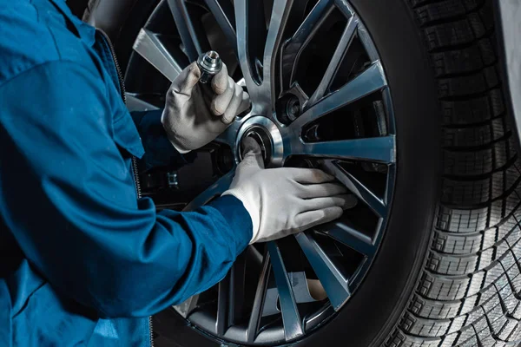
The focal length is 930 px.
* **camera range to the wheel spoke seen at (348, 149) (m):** 1.33
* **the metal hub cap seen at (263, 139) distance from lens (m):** 1.47
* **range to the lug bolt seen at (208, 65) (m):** 1.38
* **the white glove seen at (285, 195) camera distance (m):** 1.39
